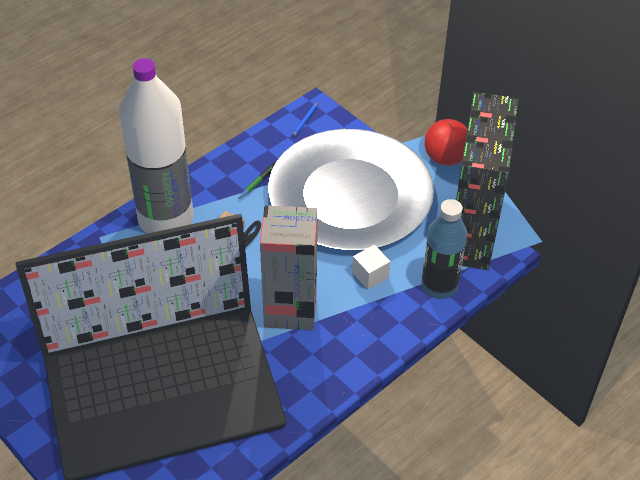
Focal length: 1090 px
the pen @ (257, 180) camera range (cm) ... 177
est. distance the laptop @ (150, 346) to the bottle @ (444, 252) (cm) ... 44
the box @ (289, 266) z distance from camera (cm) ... 148
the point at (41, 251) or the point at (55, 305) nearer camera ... point at (55, 305)
